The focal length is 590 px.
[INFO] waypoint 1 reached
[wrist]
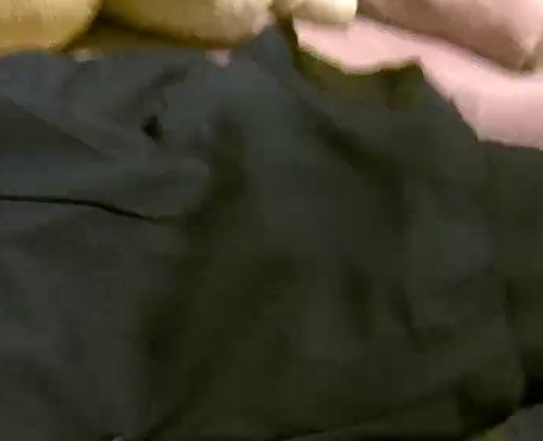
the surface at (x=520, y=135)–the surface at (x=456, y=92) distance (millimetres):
82
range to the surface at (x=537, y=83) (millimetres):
780
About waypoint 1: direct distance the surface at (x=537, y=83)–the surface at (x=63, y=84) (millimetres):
710
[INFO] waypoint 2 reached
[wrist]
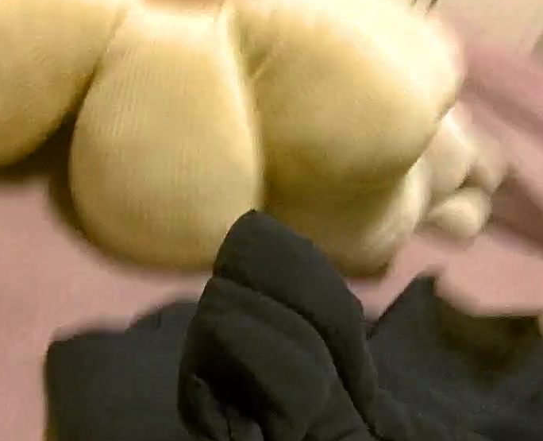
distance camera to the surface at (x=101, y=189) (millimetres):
421
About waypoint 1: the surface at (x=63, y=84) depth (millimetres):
276
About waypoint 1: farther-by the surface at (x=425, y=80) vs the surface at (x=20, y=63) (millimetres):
178
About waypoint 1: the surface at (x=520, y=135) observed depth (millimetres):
556
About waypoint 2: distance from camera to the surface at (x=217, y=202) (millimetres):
425
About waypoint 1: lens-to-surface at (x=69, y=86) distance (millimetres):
276
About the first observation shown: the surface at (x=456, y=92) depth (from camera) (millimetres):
597
